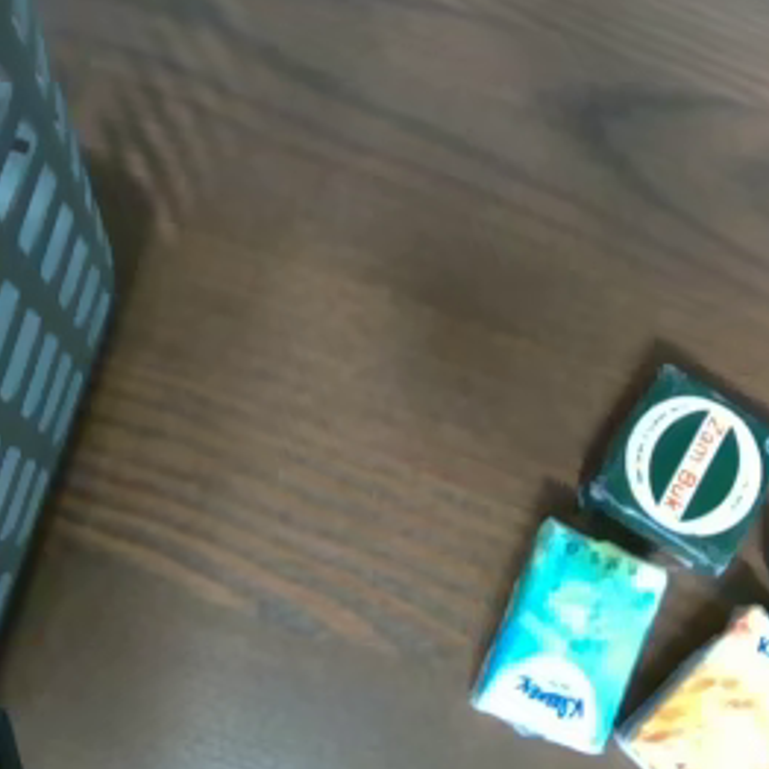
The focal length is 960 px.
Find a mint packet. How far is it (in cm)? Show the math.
Location: (588, 594)
Edges: (533, 733), (607, 545)
Size in pixels = √((607 - 533)² + (733 - 545)²) = 202 px
True size ≈ 7.5 cm
Depth = focal length · true size / size in pixels = 960 · 7.5 / 202 = 35.6 cm
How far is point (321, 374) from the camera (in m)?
0.398
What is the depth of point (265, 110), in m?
0.423
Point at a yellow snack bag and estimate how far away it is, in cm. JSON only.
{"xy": [717, 729], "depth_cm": 35.2}
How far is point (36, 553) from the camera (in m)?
0.370
